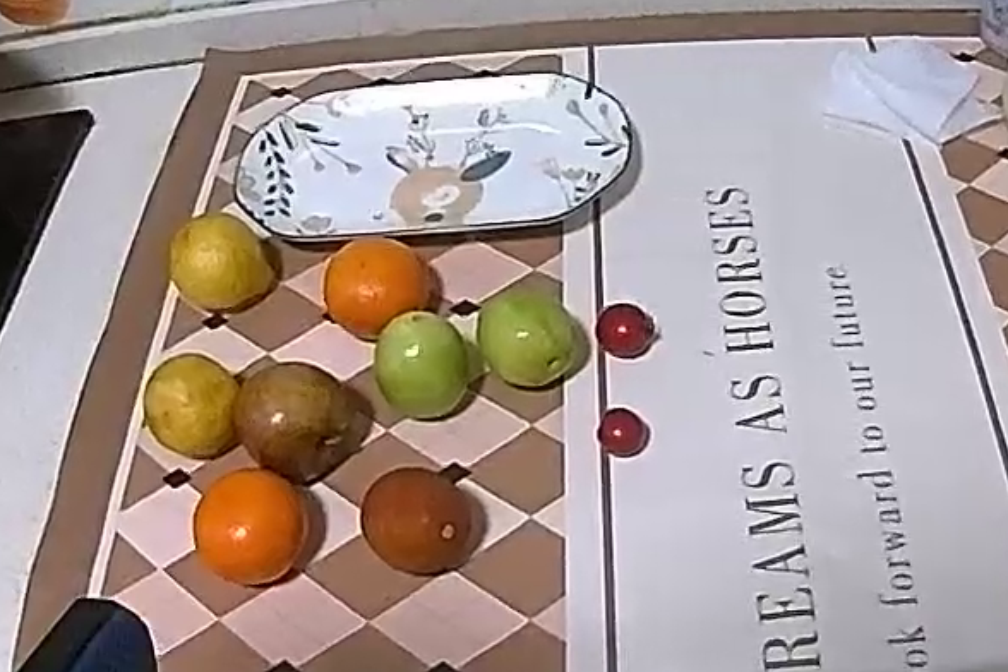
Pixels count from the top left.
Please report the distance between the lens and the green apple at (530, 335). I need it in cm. 59.7 cm.
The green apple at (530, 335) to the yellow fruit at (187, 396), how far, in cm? 20.0 cm.
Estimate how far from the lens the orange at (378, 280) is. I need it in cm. 63.4 cm.
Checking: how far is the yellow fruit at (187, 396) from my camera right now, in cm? 57.1 cm.
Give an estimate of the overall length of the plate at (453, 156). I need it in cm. 28.3 cm.
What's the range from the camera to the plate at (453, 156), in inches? 29.5 in.
